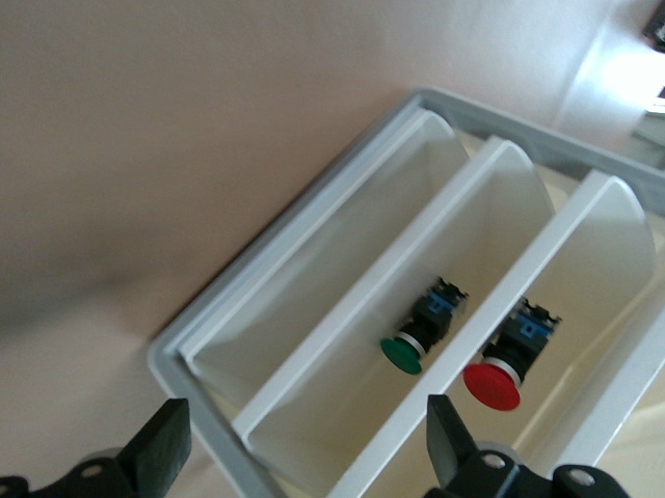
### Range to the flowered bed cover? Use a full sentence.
I can't find the flowered bed cover in this picture.

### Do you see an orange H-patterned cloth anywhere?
Nope

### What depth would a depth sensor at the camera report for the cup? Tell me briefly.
I can't see the cup here.

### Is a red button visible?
Yep

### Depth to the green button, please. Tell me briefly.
The scene depth at the green button is 31.8 cm.

